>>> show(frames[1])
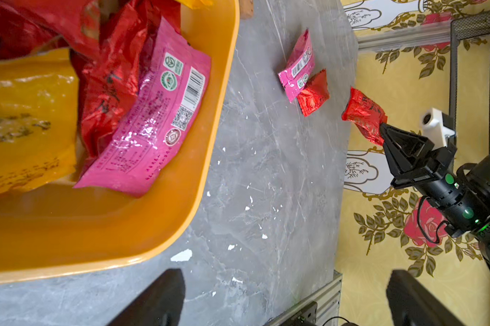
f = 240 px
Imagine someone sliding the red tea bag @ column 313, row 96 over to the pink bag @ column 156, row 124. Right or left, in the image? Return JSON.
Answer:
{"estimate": "left"}
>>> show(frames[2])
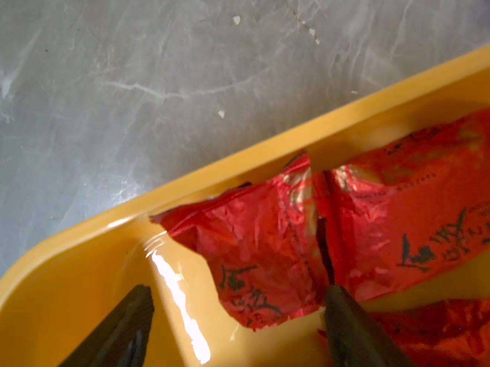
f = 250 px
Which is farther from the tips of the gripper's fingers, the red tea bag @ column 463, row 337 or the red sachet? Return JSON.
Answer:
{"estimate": "red tea bag"}
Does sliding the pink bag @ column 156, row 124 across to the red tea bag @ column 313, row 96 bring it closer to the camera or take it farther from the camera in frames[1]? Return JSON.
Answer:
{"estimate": "farther"}
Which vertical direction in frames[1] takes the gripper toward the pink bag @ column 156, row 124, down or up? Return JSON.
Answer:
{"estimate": "up"}
